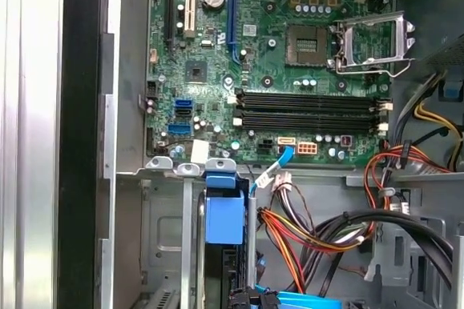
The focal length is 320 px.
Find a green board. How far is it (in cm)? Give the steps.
Position in the image: (264, 25)
Edges: (147, 76), (389, 81)
Apparent size = √((389 - 147)² + (81 - 76)²) = 242 px
Real size ≈ 24.3 cm
Depth = focal length × real size / apparent size = 320 × 24.3 / 242 = 32.1 cm
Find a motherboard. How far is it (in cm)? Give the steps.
Position in the image: (244, 81)
Edges: (146, 76), (389, 81)
Apparent size = √((389 - 146)² + (81 - 76)²) = 243 px
Real size ≈ 24.4 cm
Depth = focal length × real size / apparent size = 320 × 24.4 / 243 = 32.1 cm
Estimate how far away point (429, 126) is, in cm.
33.1
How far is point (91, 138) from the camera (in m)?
0.160
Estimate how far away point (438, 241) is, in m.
0.221
